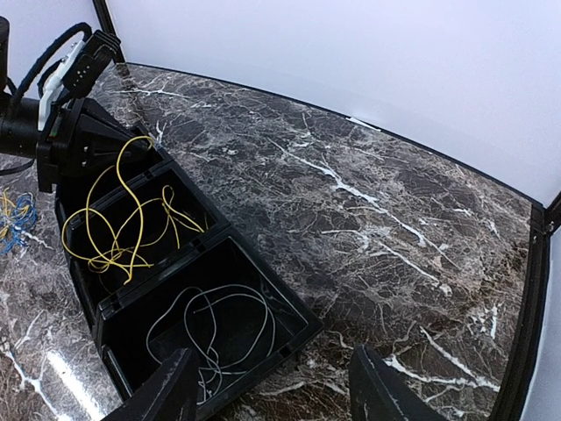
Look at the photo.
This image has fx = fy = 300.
find the forward offset of the black compartmented tray at (223, 262) from the fingertips along the gripper's axis
(Unit: inches) Roughly is fine. Reply in plain English. Answer: The black compartmented tray at (223, 262): 6 in.
By how much, and which way, is the black compartmented tray at (223, 262) off to the side of the gripper? (Unit: inches) Roughly is fine. Reply in plain English. Answer: 2 in left or so.
